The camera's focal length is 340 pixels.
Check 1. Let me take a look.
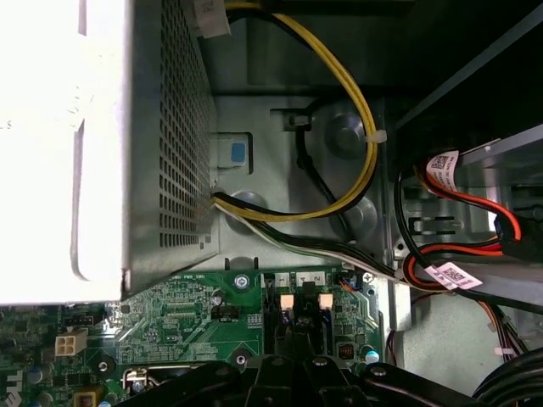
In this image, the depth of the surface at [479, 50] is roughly 6.1 in.
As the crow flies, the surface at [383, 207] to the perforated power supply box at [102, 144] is 7.3 in.
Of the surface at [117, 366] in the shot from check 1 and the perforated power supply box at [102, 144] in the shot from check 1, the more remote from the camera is the surface at [117, 366] in the shot from check 1.
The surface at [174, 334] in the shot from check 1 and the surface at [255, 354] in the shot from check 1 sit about 1.8 in from each other.
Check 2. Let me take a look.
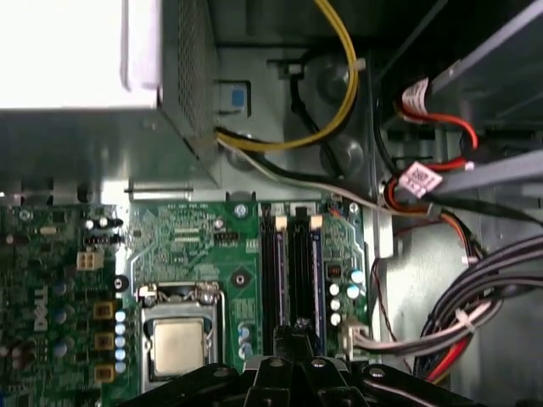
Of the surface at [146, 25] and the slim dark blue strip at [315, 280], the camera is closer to the surface at [146, 25].
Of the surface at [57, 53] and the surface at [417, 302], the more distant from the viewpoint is the surface at [417, 302].
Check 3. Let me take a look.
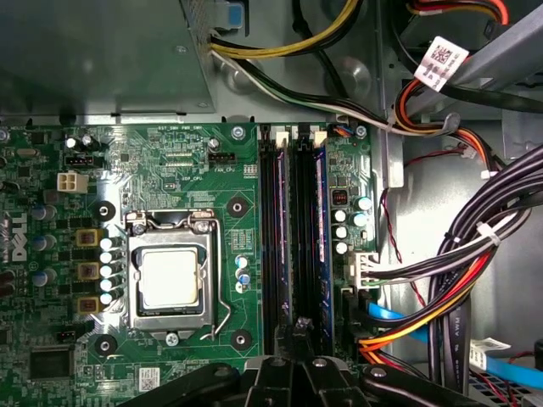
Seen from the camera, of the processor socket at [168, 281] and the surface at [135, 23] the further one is the processor socket at [168, 281].
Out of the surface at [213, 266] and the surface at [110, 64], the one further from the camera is the surface at [213, 266].
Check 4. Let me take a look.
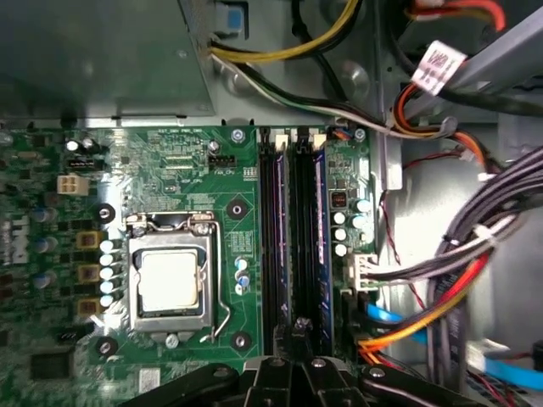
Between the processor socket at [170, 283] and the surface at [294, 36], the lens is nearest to the processor socket at [170, 283].
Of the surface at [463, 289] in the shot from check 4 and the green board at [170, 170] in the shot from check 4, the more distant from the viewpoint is the green board at [170, 170] in the shot from check 4.
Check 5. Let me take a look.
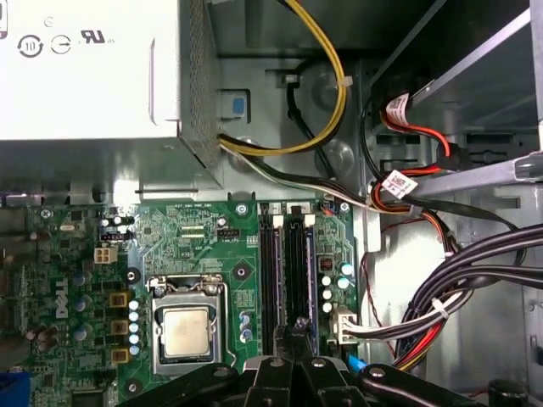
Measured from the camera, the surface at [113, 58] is 3.7 in away.
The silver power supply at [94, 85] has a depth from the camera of 3.7 in.
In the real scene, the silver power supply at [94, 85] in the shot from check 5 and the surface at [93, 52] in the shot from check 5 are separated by 0.4 in, point to point.
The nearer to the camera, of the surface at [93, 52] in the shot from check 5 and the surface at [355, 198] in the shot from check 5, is the surface at [93, 52] in the shot from check 5.
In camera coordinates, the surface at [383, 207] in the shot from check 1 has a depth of 8.3 in.
